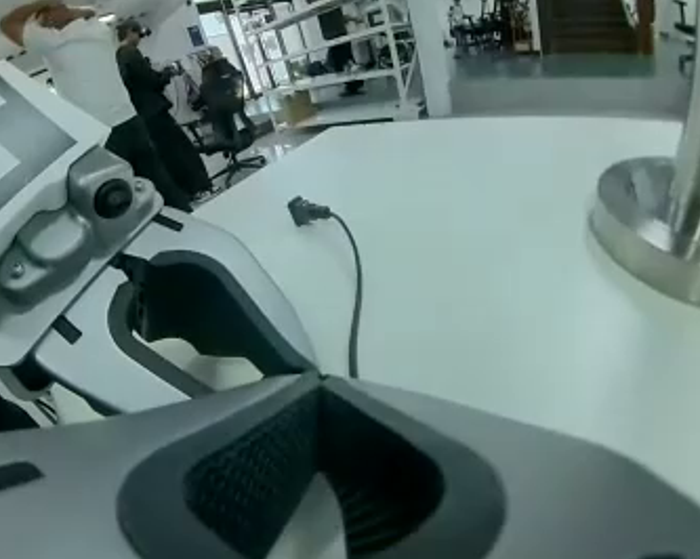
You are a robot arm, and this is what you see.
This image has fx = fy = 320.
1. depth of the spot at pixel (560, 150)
The camera is 12.1in from the spot at pixel (560, 150).
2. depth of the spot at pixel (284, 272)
The camera is 10.3in from the spot at pixel (284, 272).
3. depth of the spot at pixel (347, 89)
The camera is 146.8in from the spot at pixel (347, 89).
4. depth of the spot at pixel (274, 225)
The camera is 12.9in from the spot at pixel (274, 225).
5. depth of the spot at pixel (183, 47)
The camera is 159.8in from the spot at pixel (183, 47).
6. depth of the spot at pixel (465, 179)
The camera is 12.1in from the spot at pixel (465, 179).
